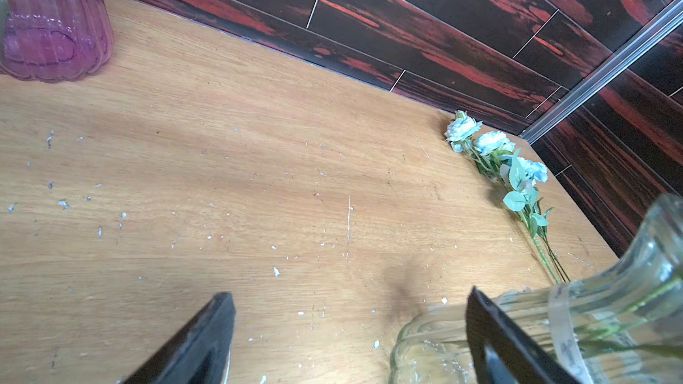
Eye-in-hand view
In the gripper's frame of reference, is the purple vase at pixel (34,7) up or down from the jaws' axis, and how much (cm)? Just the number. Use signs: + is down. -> -9.0
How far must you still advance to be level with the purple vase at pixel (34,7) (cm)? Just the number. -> 18.1
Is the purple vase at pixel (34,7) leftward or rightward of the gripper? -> left
